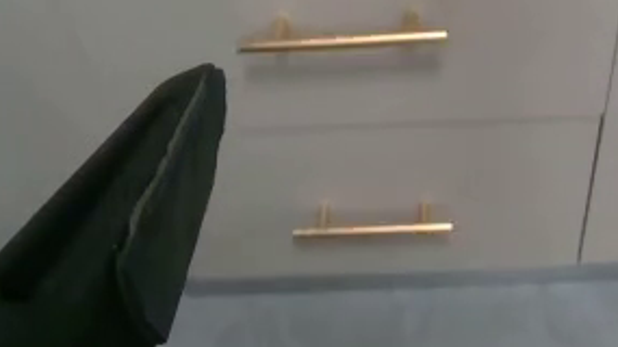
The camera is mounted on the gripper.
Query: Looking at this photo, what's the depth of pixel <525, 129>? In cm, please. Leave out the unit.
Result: 55.3
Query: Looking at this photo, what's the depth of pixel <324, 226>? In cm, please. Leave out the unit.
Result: 66.1
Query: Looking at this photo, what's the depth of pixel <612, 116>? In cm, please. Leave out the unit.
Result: 53.3
